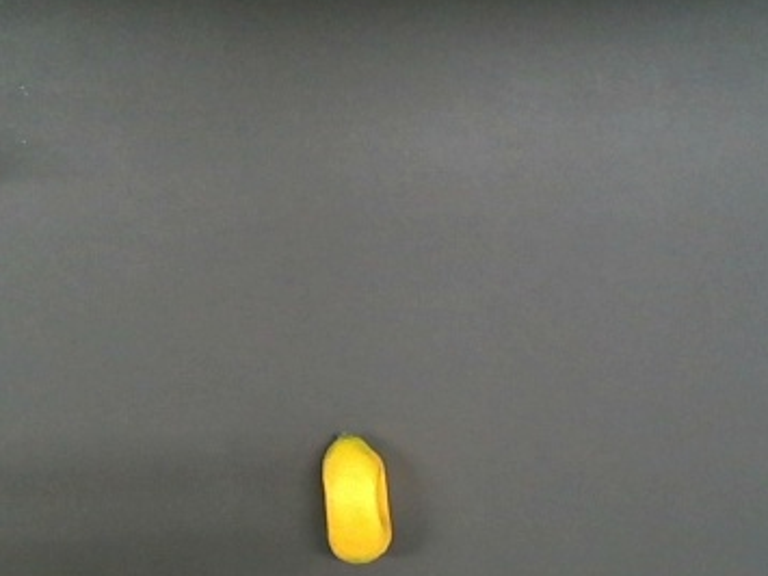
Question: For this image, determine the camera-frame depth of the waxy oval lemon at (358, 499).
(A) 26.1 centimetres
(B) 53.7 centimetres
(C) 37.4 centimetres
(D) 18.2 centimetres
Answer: B

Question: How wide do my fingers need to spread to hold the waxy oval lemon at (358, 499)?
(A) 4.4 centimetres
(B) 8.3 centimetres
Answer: A

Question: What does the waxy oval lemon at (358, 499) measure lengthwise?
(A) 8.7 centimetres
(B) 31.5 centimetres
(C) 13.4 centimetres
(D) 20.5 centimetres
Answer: A

